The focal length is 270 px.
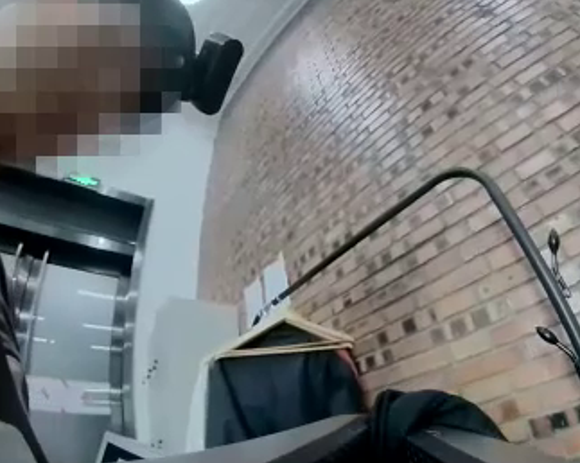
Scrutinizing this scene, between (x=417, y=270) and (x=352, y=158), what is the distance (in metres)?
0.64

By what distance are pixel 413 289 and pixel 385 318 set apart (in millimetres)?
141

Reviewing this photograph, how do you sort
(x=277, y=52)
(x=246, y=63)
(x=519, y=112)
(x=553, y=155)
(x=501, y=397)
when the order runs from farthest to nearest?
(x=246, y=63) → (x=277, y=52) → (x=519, y=112) → (x=553, y=155) → (x=501, y=397)

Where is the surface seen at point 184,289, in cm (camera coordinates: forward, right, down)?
(254.1, -98.1, 50.4)

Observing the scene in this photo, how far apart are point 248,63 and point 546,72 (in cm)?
408.8

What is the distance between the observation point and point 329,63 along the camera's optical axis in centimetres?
179.9

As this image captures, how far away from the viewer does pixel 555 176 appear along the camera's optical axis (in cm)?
47.8

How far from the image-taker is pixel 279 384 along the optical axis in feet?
2.51

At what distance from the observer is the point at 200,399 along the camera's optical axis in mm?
775

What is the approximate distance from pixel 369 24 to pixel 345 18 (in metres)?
0.48

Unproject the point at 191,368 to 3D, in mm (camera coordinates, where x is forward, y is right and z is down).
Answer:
(1375, -554, 690)

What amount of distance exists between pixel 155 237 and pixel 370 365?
8.129ft

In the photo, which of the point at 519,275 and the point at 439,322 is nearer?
the point at 519,275

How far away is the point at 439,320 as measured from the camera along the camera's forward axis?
2.128 feet

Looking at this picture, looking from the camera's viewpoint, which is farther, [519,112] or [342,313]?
[342,313]

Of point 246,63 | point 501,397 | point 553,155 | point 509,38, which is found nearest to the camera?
point 501,397

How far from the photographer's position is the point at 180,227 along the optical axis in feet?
9.51

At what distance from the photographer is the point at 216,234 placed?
8.176ft

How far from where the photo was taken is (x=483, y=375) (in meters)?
0.49

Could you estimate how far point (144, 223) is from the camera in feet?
8.78

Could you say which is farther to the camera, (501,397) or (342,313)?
(342,313)

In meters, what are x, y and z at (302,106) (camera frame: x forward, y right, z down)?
(1.870, 0.052, -0.859)

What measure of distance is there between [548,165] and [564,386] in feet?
1.89
